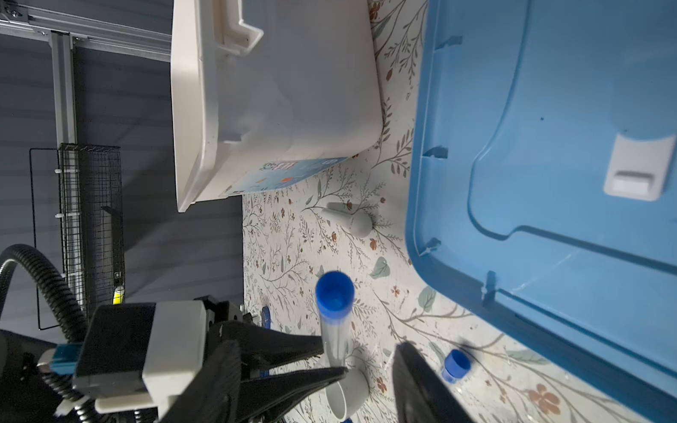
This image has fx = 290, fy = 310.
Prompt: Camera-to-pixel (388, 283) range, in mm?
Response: ~296 millimeters

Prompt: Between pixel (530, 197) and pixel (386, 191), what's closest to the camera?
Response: pixel (530, 197)

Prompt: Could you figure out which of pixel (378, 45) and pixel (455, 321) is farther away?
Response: pixel (378, 45)

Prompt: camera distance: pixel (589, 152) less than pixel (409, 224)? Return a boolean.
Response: true

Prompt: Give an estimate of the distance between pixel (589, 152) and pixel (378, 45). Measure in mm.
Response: ~200 millimeters

